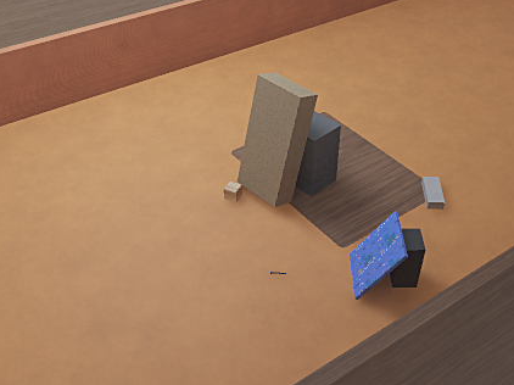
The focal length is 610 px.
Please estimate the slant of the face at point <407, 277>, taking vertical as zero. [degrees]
0

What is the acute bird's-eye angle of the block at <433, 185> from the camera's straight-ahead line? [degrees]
4

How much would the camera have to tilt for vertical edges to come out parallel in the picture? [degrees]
40

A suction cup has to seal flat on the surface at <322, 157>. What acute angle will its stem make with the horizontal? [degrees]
0

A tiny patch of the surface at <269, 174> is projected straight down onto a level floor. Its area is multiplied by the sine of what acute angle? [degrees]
16

